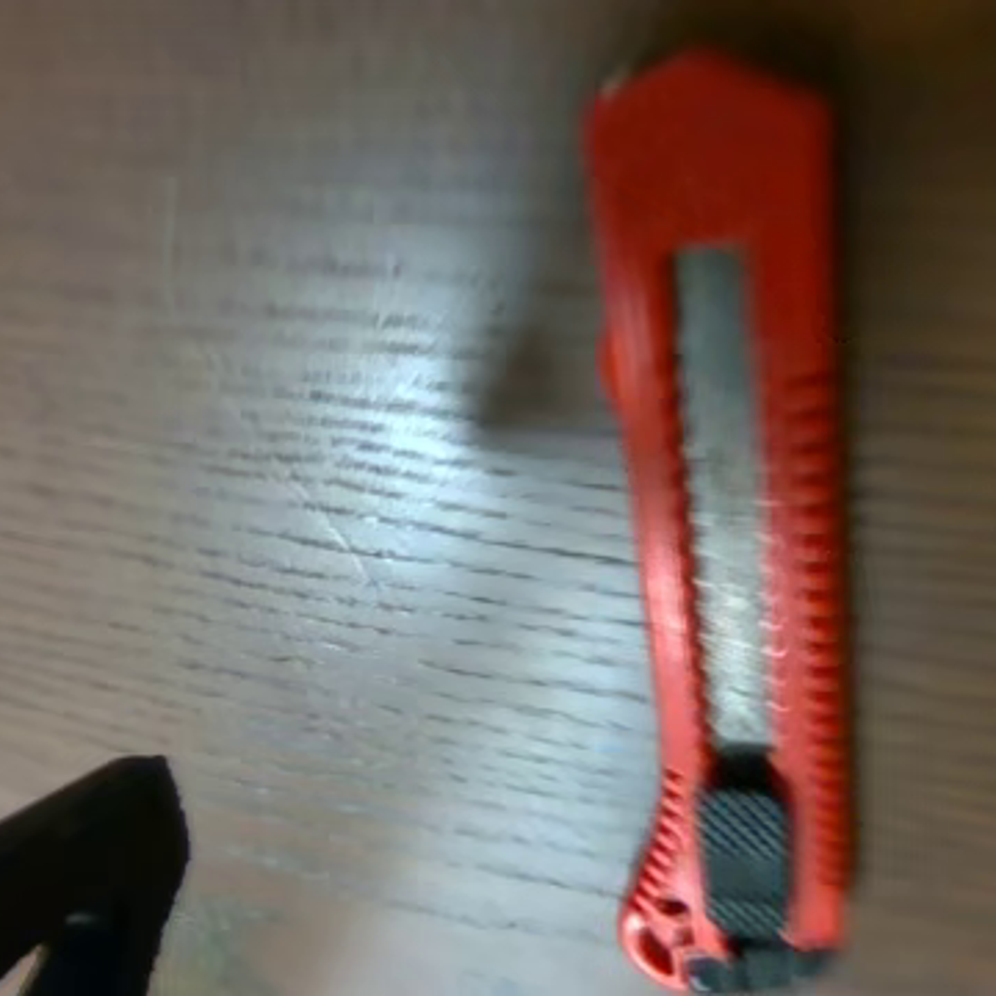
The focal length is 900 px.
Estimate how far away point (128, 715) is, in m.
0.172
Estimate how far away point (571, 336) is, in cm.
11.3
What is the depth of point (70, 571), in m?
0.156
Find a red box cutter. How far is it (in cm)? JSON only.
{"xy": [709, 136], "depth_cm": 8.9}
